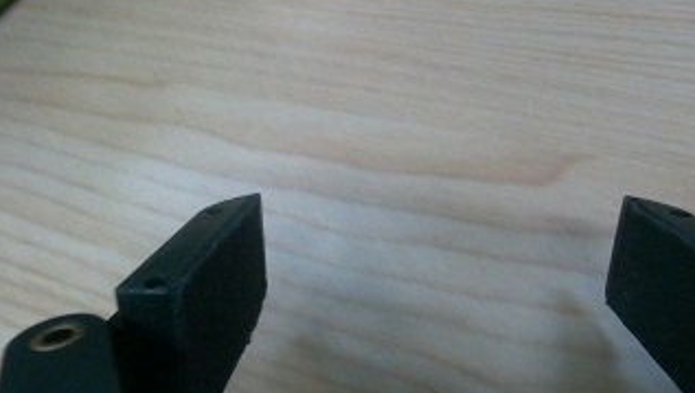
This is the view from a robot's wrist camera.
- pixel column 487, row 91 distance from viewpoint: 6 in
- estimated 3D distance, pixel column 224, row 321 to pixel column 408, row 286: 2 in
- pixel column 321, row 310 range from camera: 5 in
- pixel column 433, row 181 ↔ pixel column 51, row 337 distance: 4 in
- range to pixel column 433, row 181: 5 in
